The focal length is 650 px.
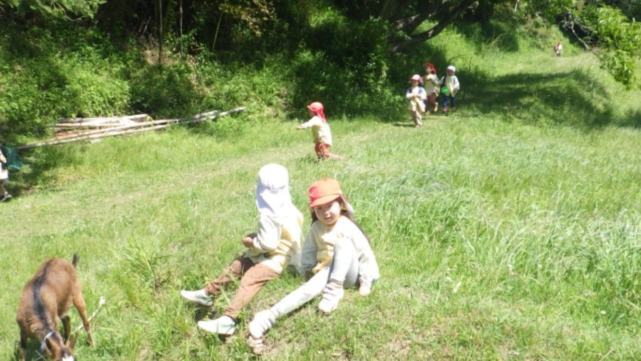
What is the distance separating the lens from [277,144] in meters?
15.4

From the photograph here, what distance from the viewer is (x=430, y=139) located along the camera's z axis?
44.9 ft

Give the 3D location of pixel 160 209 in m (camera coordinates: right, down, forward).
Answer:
(-2.30, 0.41, 9.34)

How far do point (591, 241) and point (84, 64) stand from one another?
15.5 meters

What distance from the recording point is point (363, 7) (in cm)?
2792

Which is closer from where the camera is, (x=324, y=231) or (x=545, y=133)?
(x=324, y=231)

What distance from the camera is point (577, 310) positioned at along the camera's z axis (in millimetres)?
5092

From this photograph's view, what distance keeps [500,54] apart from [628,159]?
916 inches

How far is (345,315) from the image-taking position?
16.9 feet

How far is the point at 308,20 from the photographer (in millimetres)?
23593

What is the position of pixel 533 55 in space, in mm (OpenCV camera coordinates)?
(11662, -6862, 35672)

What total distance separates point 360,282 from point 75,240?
15.5ft

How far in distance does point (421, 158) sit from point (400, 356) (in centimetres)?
653

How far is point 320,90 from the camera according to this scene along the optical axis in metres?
20.1

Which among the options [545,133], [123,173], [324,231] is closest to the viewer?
[324,231]

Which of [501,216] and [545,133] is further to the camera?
[545,133]

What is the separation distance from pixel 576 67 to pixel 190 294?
1024 inches

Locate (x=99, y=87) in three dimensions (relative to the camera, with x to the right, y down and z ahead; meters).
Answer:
(-5.82, -2.43, 17.18)

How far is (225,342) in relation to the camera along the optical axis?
539 cm

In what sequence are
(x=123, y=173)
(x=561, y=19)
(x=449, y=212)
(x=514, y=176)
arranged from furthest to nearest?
1. (x=561, y=19)
2. (x=123, y=173)
3. (x=514, y=176)
4. (x=449, y=212)

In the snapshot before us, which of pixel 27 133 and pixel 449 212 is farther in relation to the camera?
pixel 27 133

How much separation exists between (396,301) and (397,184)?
3.11m

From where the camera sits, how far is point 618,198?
8.08 metres
